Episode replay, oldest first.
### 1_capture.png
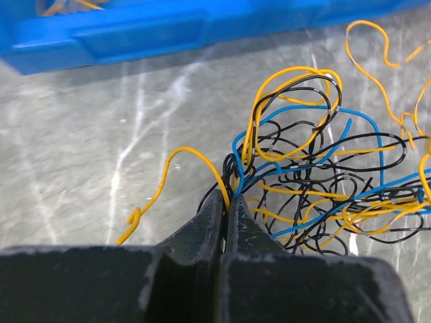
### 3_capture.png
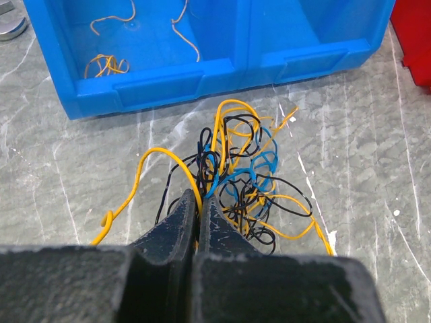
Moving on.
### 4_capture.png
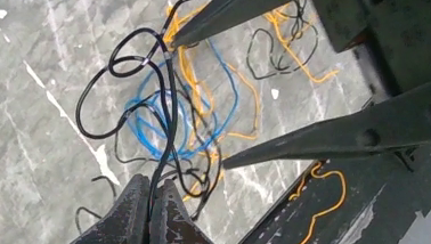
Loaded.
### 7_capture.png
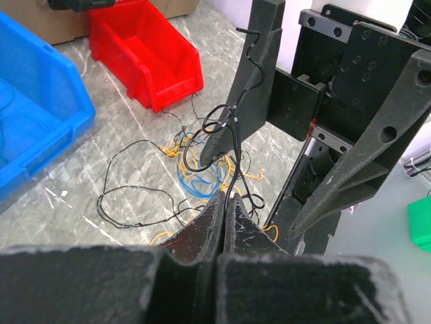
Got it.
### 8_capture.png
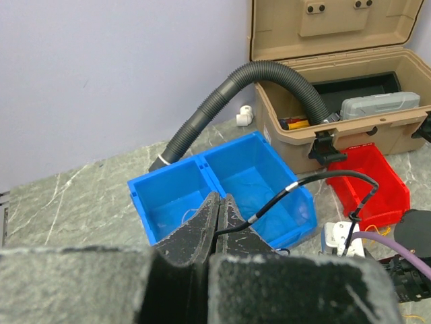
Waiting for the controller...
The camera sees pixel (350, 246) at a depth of 13.3in.
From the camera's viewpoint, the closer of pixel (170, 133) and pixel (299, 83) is pixel (299, 83).
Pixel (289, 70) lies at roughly 25.1in from the camera.
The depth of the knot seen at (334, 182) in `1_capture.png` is 8.8in.
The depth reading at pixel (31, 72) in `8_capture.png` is 22.8in.
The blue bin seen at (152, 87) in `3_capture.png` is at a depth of 9.3in.
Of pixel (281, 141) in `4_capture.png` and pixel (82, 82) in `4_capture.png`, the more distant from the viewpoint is pixel (82, 82) in `4_capture.png`.
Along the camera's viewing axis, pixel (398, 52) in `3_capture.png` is 15.2in out.
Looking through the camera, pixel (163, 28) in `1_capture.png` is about 6.7in away.
